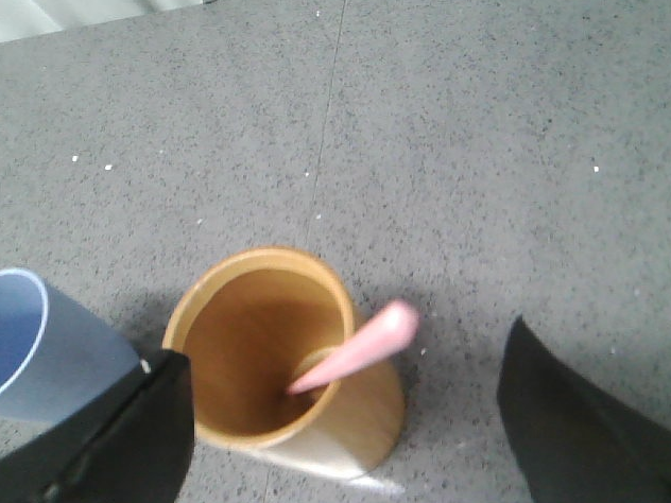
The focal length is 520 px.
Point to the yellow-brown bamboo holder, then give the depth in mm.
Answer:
[284, 359], 302 mm

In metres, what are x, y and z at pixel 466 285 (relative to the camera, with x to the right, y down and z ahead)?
(0.083, 0.022, 0.334)

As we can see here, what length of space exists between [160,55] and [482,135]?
351mm

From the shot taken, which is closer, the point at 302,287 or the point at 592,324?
the point at 302,287

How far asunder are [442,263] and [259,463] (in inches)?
6.62

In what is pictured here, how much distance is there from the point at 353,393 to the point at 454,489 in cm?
12.4

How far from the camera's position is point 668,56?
37.2 cm

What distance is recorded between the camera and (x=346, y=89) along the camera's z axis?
44.5 centimetres

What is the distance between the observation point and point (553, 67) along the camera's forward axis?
0.395m

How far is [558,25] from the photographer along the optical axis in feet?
1.355

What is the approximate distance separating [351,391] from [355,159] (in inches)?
9.56

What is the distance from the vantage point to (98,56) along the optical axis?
57.4 cm

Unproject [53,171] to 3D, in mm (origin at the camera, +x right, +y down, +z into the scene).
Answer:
(-270, -77, 502)

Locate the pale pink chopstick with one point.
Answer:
(357, 348)

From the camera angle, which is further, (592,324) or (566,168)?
(566,168)

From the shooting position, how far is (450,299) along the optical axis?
0.333 m

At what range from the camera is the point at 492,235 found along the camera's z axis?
345 mm

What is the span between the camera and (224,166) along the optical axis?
0.443m

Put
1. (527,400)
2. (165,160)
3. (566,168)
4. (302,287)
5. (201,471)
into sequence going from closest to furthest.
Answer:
(527,400)
(302,287)
(201,471)
(566,168)
(165,160)
